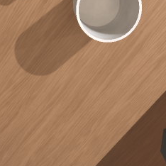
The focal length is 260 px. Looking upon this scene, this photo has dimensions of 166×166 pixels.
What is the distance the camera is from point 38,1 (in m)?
0.394

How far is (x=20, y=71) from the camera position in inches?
17.04

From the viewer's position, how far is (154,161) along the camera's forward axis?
0.905 m

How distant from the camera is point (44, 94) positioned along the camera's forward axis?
45.0cm

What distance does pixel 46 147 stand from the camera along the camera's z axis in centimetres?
48.6

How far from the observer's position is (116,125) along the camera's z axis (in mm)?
480
